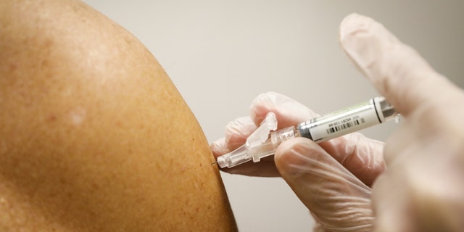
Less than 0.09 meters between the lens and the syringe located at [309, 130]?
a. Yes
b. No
b.

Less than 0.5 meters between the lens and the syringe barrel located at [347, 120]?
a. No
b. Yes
b.

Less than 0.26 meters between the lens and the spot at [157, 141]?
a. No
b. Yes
b.

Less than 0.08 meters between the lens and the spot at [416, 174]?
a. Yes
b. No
b.

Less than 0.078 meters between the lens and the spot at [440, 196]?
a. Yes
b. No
b.

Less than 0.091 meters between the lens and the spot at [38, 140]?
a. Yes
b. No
b.

